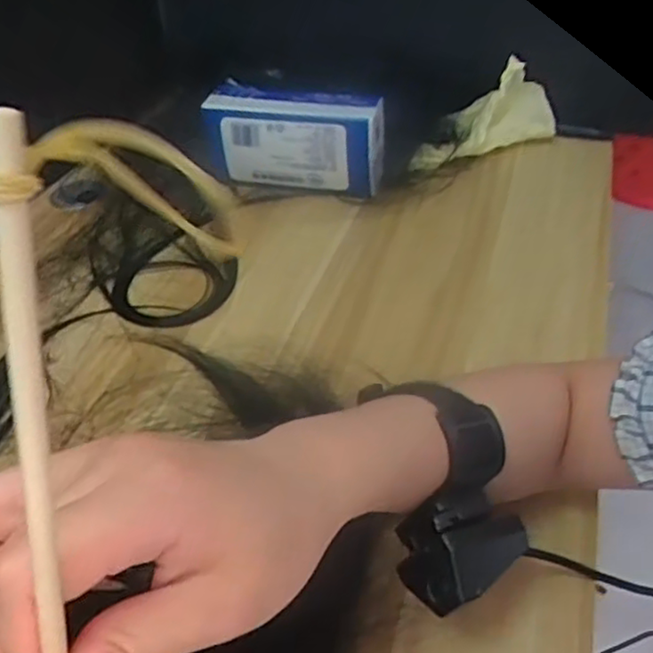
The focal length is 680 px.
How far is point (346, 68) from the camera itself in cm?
85.9

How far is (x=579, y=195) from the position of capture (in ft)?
2.265

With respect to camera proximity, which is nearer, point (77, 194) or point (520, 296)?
point (520, 296)

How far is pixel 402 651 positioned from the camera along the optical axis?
0.352 meters

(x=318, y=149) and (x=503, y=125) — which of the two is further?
(x=503, y=125)

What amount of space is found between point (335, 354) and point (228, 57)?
0.437 metres

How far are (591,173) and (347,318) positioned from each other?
34.1 centimetres

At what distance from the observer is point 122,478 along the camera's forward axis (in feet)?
0.612

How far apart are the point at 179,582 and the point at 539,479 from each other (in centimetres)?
24.2

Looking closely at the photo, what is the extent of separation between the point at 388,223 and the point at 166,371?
0.879ft

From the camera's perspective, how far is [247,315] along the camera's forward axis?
1.819 feet

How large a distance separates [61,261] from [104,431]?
0.228 metres

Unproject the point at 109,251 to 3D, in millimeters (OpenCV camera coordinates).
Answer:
(-204, -71, 641)

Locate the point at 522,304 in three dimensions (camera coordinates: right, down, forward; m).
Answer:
(0.175, -0.019, 0.607)

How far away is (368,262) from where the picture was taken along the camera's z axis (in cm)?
61.5

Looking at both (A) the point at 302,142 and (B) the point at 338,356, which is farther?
(A) the point at 302,142

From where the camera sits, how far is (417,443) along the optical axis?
285 mm

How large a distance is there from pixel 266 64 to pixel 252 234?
320 mm

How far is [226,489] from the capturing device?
19.7cm

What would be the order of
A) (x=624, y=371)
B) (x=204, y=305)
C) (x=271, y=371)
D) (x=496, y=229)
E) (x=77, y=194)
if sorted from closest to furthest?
(x=624, y=371) → (x=271, y=371) → (x=204, y=305) → (x=496, y=229) → (x=77, y=194)

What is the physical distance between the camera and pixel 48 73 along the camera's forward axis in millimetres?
763

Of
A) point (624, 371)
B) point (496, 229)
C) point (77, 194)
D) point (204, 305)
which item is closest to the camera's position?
point (624, 371)

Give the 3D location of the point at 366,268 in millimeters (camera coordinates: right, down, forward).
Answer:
(36, -52, 610)
